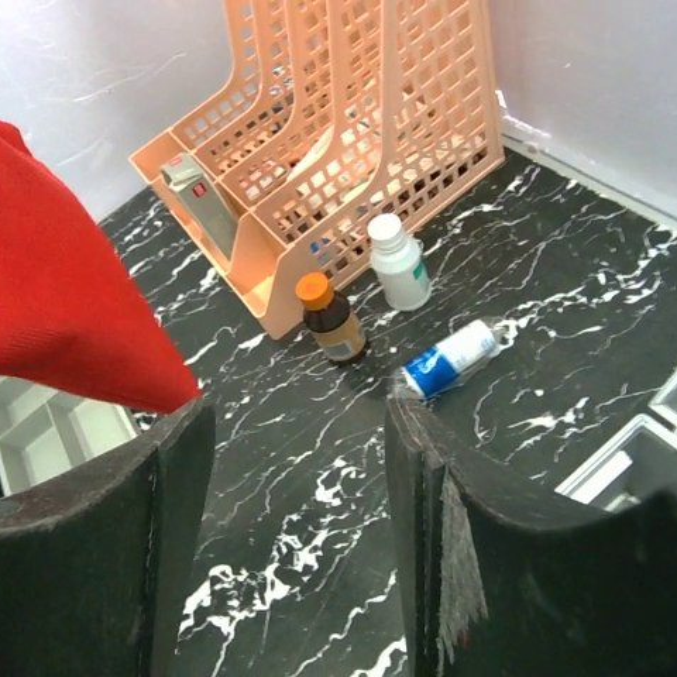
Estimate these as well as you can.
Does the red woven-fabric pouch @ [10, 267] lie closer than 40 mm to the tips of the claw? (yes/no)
no
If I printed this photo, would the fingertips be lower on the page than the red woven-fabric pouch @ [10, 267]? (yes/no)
yes
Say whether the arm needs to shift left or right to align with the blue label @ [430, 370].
right
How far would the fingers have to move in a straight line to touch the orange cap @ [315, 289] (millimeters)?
319 mm
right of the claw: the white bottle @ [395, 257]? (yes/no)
yes
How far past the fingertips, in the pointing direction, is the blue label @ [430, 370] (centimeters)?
19.7 cm
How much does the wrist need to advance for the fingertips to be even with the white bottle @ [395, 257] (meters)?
0.284 m
